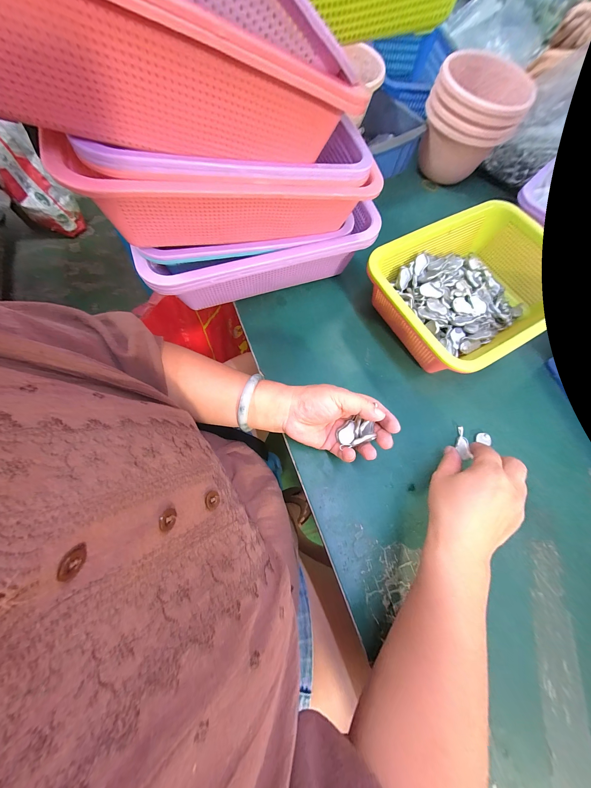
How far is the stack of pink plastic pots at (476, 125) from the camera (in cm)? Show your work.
Opposite edges: (502, 56), (438, 184)
True span ≈ 26.1 cm
Span in pixels = √((502 - 438)² + (184 - 56)²) = 143 px
Focal length ≈ 250 px
Distance from the camera = focal length · true span / span in pixels = 250 · 26.1 / 143 = 45.6 cm
